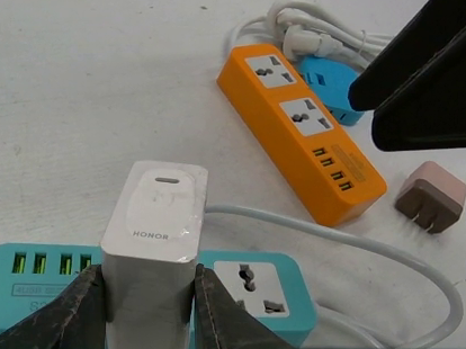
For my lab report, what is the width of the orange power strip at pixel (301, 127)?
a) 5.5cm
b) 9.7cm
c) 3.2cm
a

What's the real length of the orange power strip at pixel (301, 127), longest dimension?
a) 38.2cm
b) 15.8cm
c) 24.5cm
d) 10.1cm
b

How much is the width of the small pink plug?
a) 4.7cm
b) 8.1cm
a

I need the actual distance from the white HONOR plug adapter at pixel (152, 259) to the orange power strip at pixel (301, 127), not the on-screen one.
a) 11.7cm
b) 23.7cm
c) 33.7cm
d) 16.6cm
b

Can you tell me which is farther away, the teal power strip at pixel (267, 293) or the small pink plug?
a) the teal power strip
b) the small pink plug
b

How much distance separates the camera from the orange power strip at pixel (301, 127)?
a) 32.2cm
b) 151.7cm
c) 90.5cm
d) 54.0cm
a

